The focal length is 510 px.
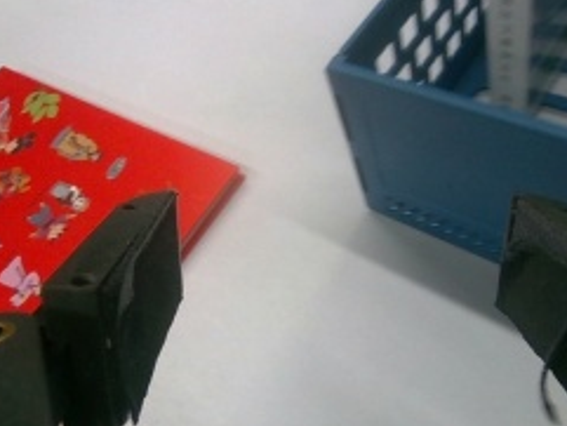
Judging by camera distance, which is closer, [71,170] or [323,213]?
[323,213]

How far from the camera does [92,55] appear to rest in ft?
1.22

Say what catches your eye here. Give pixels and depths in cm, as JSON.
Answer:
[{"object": "book", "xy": [17, 198], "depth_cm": 30.1}]

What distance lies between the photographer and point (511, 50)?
195 mm

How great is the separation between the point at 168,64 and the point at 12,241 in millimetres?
146

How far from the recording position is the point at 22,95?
354 millimetres

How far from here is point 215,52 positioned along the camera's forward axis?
1.082ft

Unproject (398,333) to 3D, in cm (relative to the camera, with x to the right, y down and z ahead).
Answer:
(4.6, 4.8, 20.5)

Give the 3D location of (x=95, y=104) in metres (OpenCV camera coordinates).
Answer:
(-0.119, -0.069, 0.322)

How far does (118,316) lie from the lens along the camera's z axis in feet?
0.23

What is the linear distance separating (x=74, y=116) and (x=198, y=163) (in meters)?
0.11

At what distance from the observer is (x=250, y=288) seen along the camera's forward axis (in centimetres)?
23.5

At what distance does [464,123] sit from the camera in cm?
14.6

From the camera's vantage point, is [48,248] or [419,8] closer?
[419,8]

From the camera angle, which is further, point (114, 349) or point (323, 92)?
point (323, 92)

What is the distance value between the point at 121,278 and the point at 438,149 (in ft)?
0.40

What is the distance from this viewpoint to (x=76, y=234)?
27.3 centimetres

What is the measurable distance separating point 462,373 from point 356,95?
0.11m
